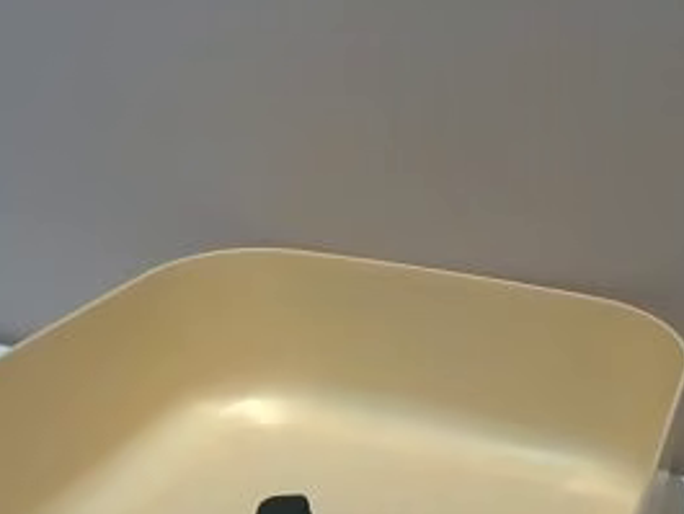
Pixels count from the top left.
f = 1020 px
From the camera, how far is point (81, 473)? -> 44.1 cm
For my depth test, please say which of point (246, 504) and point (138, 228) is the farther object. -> point (138, 228)
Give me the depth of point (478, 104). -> 41.4 cm
